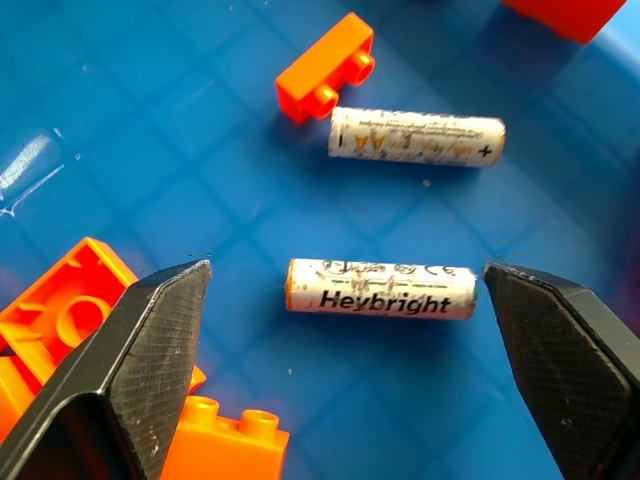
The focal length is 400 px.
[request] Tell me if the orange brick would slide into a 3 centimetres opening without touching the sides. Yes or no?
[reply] yes
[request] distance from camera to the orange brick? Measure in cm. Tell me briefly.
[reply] Somewhere near 10.9 centimetres.
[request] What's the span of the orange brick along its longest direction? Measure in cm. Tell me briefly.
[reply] 3.4 centimetres, roughly.
